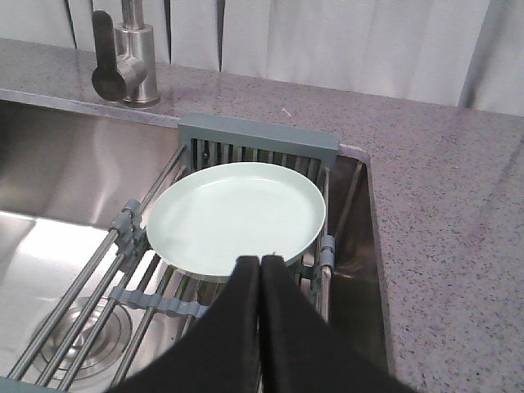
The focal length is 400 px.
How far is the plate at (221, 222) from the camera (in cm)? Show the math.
True span ≈ 18.0 cm
Opposite edges: (150, 242), (322, 196)
Span in the image = √((322 - 150)² + (242 - 196)²) = 178 px
Distance from the camera = focal length · true span / span in the image = 400 · 18.0 / 178 = 40.4 cm
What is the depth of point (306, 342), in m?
0.074
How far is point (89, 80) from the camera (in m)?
0.576
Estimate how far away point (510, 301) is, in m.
0.299
